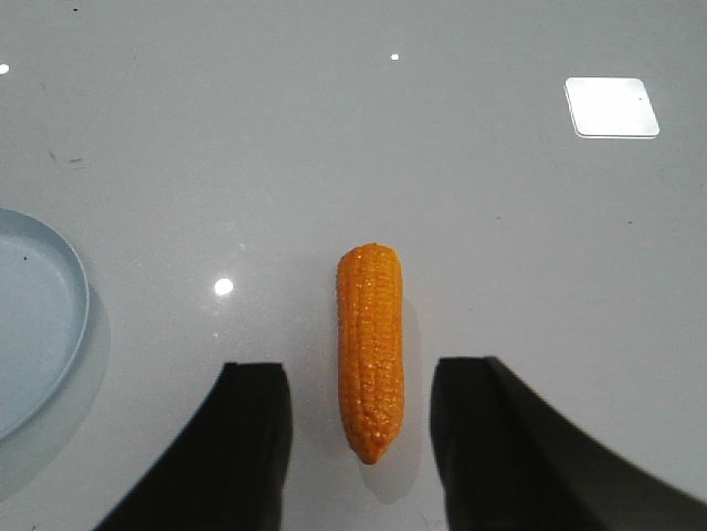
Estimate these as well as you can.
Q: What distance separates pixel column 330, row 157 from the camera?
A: about 0.461 m
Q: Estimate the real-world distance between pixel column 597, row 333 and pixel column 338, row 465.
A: about 0.193 m
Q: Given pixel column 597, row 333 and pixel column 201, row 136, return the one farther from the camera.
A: pixel column 201, row 136
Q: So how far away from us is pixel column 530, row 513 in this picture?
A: about 0.075 m
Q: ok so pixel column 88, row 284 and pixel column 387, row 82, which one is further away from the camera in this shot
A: pixel column 387, row 82
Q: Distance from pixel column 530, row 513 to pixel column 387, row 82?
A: about 0.480 m
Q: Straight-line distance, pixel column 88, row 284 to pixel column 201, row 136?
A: about 0.159 m
